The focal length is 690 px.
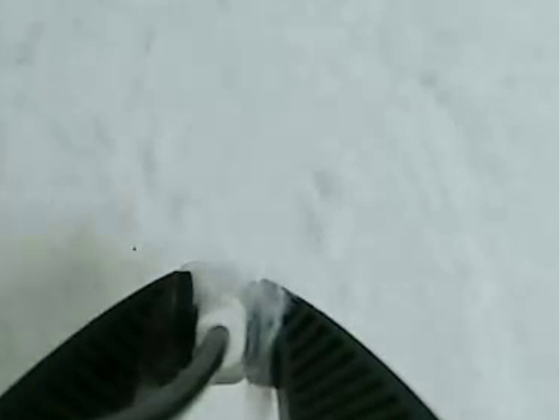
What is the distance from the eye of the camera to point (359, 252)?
0.680 feet

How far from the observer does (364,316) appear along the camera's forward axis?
0.666ft

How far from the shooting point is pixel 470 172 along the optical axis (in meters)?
0.21

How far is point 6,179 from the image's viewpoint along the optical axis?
0.700 feet

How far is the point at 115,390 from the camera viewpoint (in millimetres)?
101

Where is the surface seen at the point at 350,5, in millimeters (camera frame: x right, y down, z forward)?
(23, -67, 226)

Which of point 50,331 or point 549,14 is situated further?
point 549,14

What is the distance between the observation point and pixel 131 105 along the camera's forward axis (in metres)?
0.22

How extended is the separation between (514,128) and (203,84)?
0.10m

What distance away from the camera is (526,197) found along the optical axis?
211 millimetres

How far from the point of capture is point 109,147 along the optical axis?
0.22m

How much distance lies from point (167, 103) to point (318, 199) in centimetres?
5.8

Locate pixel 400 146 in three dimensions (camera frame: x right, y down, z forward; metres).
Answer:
(0.037, -0.020, 0.215)

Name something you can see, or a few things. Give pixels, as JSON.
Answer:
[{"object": "small white plug", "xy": [229, 335]}]

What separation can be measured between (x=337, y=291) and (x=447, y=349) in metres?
0.04

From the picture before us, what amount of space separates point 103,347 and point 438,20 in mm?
162
